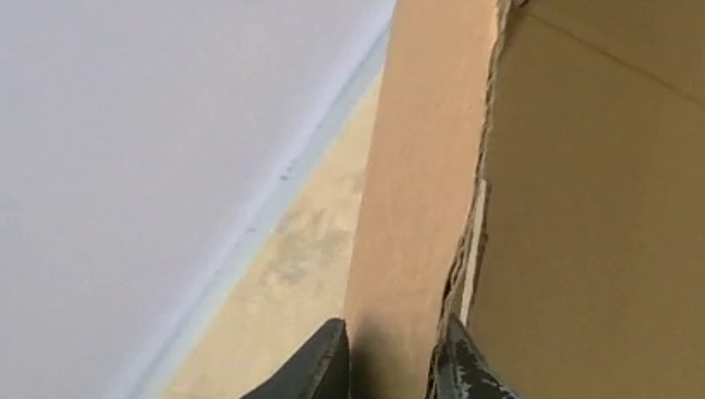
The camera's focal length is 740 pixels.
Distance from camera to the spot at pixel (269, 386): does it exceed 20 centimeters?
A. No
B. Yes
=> A
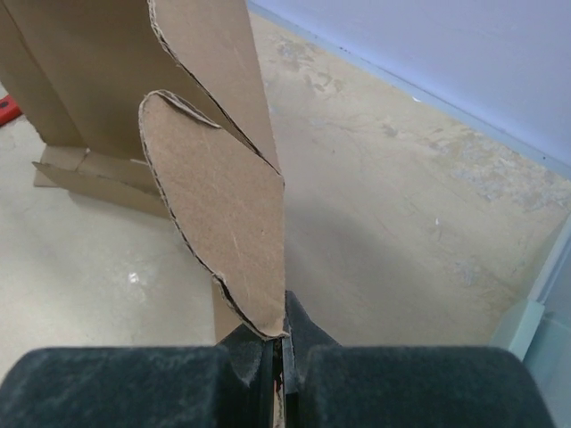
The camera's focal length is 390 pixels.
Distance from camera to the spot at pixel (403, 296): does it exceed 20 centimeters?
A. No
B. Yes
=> B
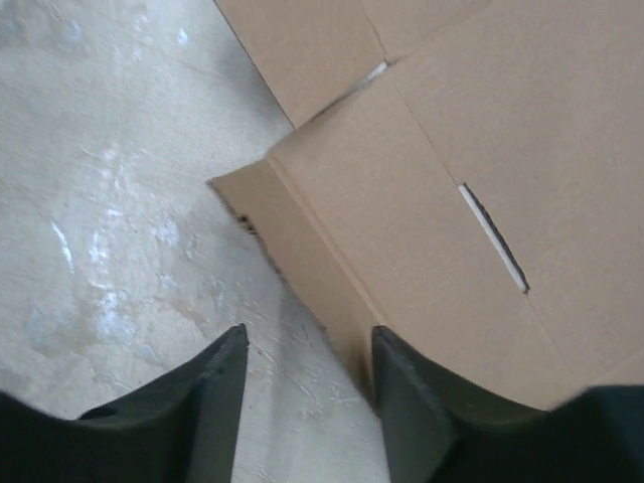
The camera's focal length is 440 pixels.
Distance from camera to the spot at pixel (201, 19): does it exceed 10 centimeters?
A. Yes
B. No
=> A
